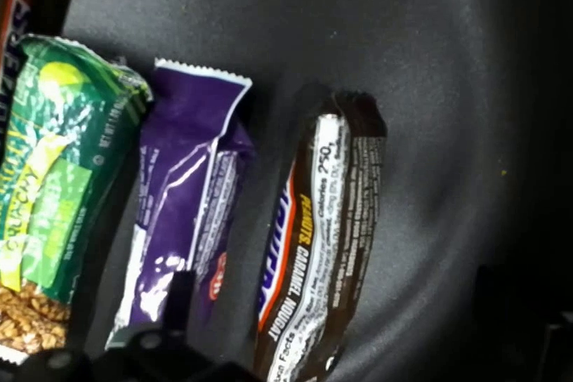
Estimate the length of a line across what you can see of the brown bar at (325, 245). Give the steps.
Actual size ≈ 3.7 cm
Edges: (272, 232), (369, 256)
Size in pixels = √((369 − 272)² + (256 − 232)²) = 100 px
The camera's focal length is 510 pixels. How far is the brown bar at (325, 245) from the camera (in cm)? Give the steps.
Depth = focal length × actual size ÷ size in pixels = 510 × 3.7 ÷ 100 = 18.9 cm
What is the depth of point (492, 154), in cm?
17.5
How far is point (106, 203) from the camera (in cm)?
20.7
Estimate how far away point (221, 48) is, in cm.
18.3
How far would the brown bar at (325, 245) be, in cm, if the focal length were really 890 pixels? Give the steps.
Depth = focal length × actual size ÷ size in pixels = 890 × 3.7 ÷ 100 = 32.9 cm
